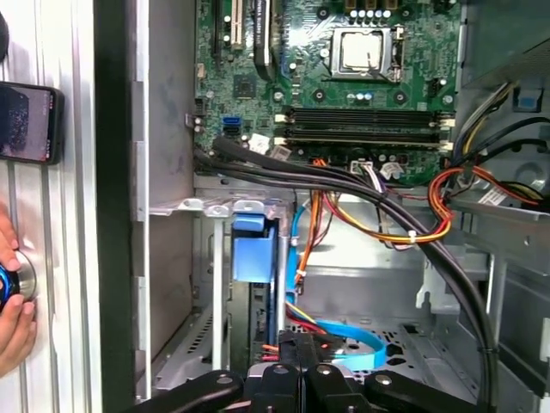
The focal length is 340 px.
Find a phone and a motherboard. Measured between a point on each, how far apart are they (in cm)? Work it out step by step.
Phone: pixel (31, 107), depth ≈ 34.8 cm
Motherboard: pixel (342, 82), depth ≈ 31.9 cm
Gap in the image plane ≈ 31.6 cm
Depth gap = 34.8 - 31.9 = 2.9 cm
Total distance = √(gap in the image plane² + depth gap²) = √(31.6² + 2.9²) = 31.7 cm
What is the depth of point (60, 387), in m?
0.393
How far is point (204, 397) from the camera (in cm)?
9.5
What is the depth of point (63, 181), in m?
0.368
